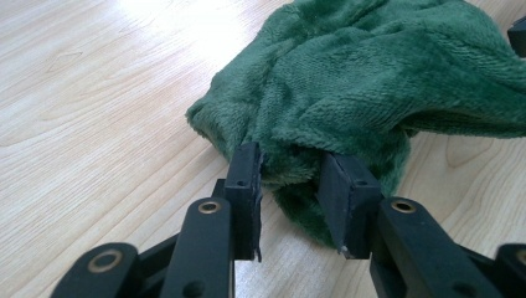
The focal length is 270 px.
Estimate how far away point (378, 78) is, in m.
0.089
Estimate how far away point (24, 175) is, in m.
0.171
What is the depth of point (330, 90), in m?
0.094
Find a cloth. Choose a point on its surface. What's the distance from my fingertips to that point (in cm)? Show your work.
Where the fingertips would meet: pixel (286, 167), depth ~ 11.4 cm
Cloth: pixel (372, 80), depth ~ 9.0 cm
Forward = object depth - fingertip depth = 9.0 - 11.4 = -2.4 cm
Right of the fingertips ~ 2.7 cm
Down from the fingertips ~ -3.0 cm
Straight-line distance = sqrt(forward**2 + right**2 + down**2) = sqrt((-2.4)**2 + 2.7**2 + (-3.0)**2) = 4.7 cm
